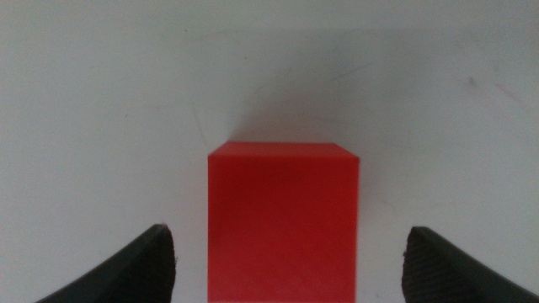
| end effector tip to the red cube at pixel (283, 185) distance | 2.3 cm |
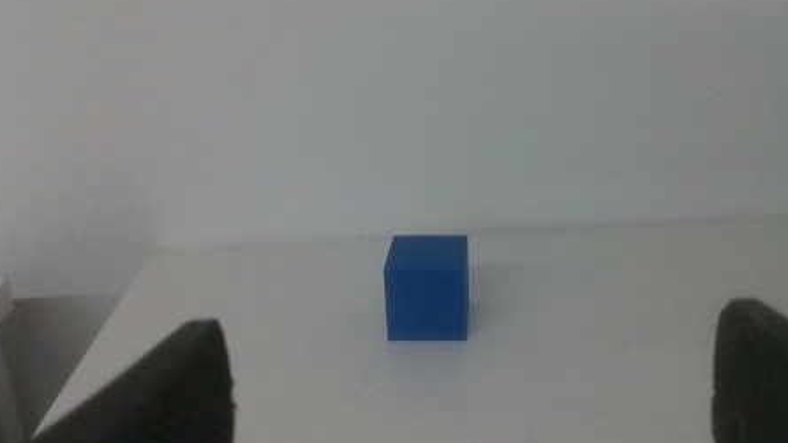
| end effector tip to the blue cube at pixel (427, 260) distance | 38.9 cm |
